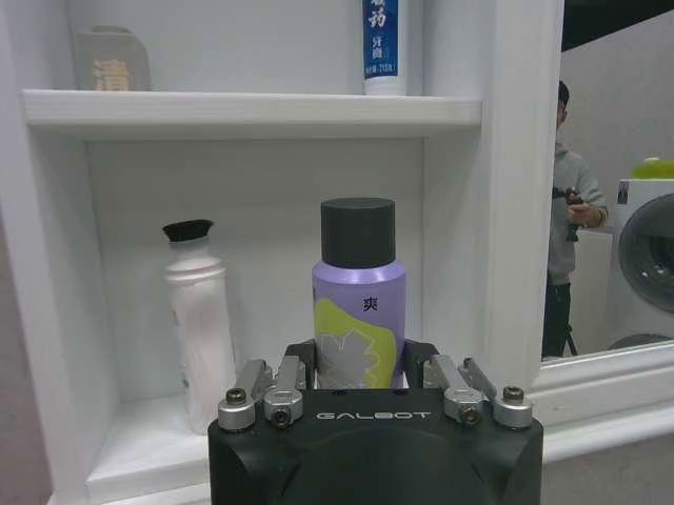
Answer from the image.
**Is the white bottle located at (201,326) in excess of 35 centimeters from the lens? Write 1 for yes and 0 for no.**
0

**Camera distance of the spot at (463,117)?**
27.0 centimeters.

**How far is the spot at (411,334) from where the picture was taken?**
39.2 centimeters.

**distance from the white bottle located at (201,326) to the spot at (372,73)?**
22.2 centimeters.

